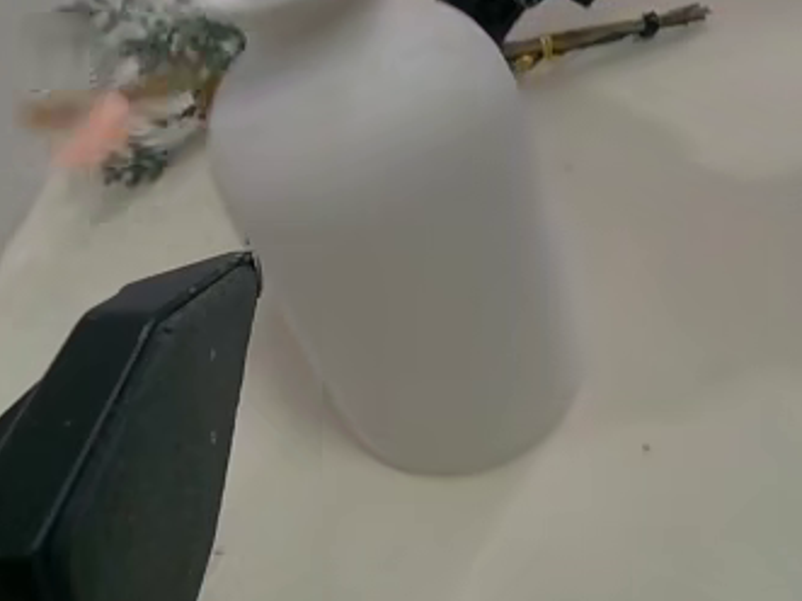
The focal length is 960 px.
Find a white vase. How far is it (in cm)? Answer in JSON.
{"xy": [371, 158], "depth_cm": 19.9}
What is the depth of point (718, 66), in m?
0.38
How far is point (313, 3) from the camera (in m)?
0.19
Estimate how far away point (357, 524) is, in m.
0.26
